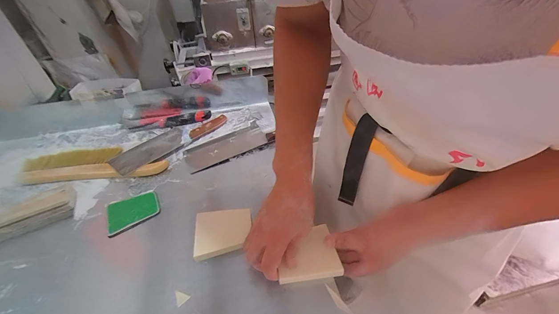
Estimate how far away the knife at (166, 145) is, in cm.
66.3
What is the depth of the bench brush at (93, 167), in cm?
60.8
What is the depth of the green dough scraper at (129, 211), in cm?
51.4
